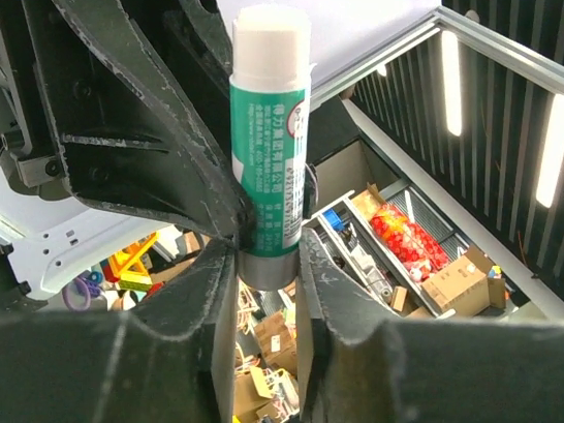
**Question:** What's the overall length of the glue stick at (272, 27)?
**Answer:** 3 inches

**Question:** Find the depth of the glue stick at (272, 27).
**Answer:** 4 inches

